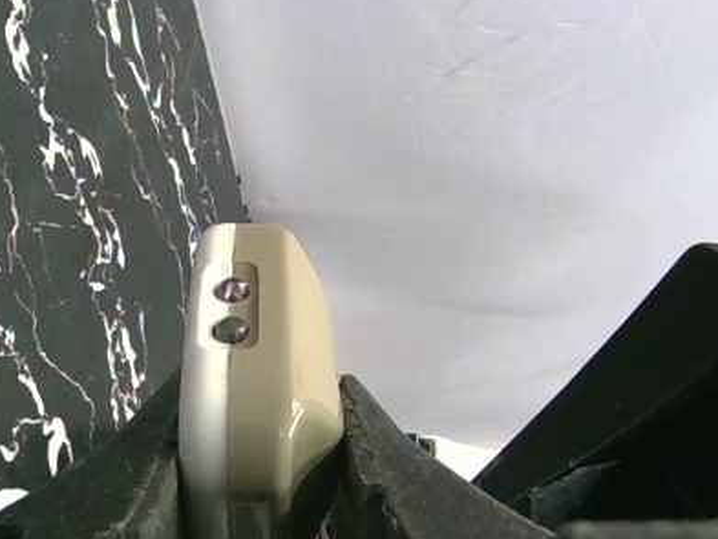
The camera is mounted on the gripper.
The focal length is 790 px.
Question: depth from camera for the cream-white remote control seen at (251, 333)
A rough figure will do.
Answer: 11 centimetres

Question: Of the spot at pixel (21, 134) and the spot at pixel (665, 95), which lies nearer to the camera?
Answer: the spot at pixel (21, 134)

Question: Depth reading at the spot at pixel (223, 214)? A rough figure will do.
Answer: 62 centimetres

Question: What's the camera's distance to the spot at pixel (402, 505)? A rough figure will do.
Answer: 8 centimetres

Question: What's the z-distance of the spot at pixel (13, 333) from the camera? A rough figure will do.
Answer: 33 centimetres

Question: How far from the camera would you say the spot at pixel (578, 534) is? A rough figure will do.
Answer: 4 centimetres

